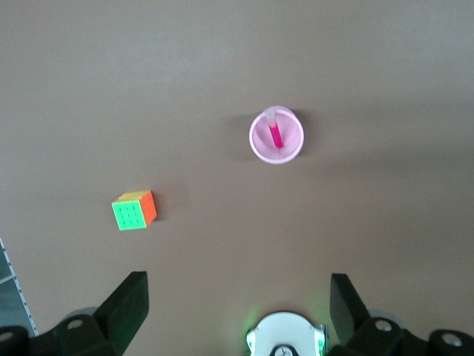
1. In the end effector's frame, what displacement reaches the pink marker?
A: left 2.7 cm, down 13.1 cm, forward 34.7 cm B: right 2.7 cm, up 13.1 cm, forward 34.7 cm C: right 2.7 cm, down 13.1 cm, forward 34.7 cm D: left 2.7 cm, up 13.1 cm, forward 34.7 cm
B: right 2.7 cm, up 13.1 cm, forward 34.7 cm
